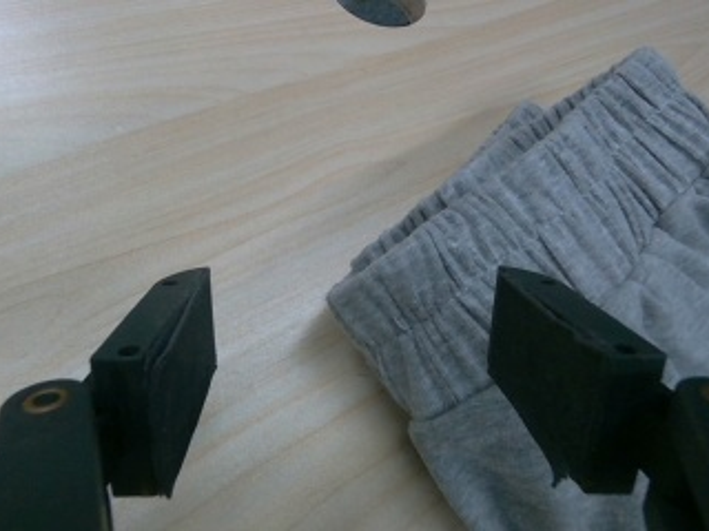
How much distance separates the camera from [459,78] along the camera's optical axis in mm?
231

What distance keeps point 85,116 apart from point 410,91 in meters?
0.14

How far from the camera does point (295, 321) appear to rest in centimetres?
15.9

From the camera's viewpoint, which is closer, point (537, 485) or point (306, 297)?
point (537, 485)

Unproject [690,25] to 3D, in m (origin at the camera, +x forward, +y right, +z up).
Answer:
(0.311, 0.205, 0.148)

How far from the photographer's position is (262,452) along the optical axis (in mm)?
140

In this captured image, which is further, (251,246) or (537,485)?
(251,246)

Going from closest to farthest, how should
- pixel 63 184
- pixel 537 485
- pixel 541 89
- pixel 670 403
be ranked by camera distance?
pixel 670 403 → pixel 537 485 → pixel 63 184 → pixel 541 89

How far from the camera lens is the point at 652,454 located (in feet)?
0.23

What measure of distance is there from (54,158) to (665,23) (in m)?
0.34

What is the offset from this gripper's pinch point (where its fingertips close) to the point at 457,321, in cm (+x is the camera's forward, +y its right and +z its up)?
(1.8, 2.7, -0.8)

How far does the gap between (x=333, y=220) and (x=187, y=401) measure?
0.11m

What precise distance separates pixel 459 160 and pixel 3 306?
17.6 centimetres

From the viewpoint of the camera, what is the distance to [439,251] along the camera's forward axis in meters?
0.14

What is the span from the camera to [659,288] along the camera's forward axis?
0.609 ft

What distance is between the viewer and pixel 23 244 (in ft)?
0.47

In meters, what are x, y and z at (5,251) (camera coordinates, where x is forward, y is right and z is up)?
(0.140, -0.108, 0.004)

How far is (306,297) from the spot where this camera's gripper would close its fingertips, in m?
0.05

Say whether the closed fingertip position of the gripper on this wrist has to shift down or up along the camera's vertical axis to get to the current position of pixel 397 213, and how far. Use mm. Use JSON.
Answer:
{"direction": "up", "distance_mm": 28}

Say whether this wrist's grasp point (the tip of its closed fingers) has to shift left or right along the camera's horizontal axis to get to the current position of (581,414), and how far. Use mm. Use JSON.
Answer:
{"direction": "right", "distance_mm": 33}

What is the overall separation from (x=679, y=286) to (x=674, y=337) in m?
0.02

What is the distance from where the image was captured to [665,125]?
0.19 metres

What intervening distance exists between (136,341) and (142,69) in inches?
6.01

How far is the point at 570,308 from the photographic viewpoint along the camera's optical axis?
0.274ft

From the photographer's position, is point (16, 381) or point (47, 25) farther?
point (47, 25)

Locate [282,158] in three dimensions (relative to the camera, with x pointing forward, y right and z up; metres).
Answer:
(0.184, -0.028, 0.041)

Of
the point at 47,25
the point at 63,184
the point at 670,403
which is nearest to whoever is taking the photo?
the point at 670,403
